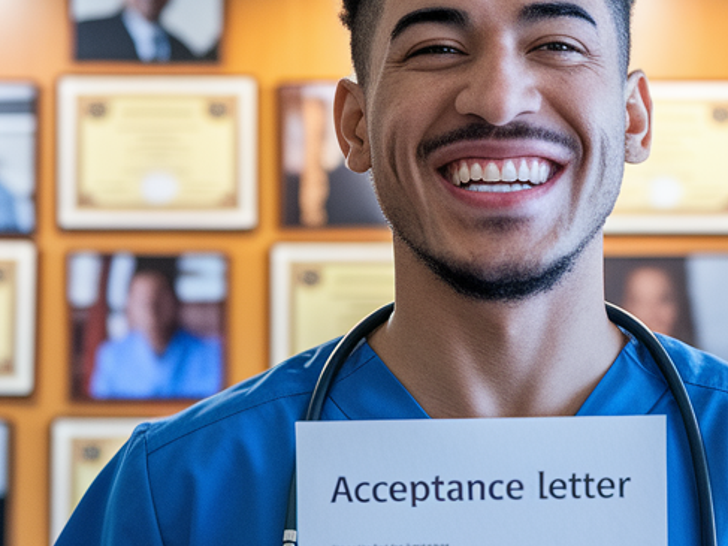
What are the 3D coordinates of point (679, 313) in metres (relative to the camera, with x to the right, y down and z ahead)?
(0.67, 0.08, 2.95)

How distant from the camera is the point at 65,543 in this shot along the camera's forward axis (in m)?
1.23

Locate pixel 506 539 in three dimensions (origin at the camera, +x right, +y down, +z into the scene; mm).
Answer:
(103, 194, 1010)

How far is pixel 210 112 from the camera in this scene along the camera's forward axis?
3.09m

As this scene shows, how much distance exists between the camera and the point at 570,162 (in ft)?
3.67

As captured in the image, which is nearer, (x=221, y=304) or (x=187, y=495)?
(x=187, y=495)

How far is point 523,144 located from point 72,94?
217 centimetres

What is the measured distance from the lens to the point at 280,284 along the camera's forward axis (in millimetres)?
3028

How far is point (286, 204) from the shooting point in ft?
10.0

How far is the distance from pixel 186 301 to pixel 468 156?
2026mm

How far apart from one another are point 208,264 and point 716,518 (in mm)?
2057

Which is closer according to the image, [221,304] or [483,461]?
[483,461]

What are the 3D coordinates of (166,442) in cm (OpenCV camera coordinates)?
(-17, 14, 121)

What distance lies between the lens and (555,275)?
1125 millimetres

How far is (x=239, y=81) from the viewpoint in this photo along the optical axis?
3.09 metres

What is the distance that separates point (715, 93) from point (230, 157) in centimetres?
105

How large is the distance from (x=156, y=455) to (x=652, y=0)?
2.13 meters

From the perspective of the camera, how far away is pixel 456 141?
110 centimetres

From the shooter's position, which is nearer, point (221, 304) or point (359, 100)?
point (359, 100)

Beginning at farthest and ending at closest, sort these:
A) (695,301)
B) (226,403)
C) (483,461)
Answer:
(695,301) → (226,403) → (483,461)

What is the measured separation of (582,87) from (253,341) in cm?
200

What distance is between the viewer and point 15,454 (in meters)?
3.08

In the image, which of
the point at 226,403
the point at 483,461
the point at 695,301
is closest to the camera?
the point at 483,461
